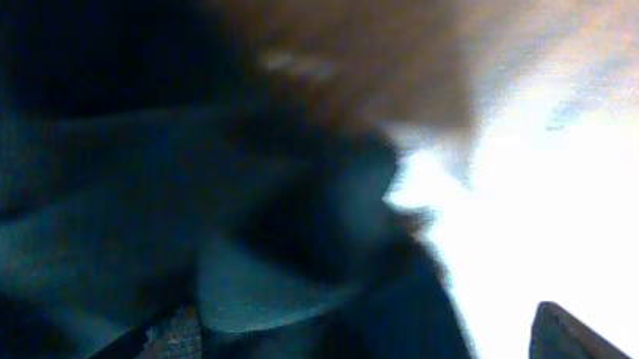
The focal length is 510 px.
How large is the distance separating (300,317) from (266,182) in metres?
0.038

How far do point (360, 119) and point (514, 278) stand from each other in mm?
56

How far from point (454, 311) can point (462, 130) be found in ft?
0.161

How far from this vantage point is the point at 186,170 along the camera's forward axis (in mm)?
119

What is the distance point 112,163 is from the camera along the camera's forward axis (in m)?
0.120

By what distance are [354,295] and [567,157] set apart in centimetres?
6.1

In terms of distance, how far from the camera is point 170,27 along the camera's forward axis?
4.21 inches

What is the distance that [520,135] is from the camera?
0.108 meters

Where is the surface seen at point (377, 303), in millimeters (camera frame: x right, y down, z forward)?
(15, 31, 130)

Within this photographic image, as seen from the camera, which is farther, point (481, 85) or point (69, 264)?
point (69, 264)

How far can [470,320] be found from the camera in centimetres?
13.1

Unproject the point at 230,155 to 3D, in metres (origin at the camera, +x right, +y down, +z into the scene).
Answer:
(-0.020, -0.005, 0.117)

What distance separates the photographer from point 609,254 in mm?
118

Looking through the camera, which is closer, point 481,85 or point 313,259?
point 481,85

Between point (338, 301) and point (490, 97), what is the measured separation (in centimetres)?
6.2

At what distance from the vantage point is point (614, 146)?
106 mm

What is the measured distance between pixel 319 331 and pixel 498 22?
0.288 feet

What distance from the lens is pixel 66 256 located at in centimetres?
13.1

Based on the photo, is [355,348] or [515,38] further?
[355,348]

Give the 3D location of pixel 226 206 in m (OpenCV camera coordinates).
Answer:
(-0.021, 0.006, 0.121)

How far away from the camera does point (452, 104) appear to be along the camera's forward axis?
10.7cm
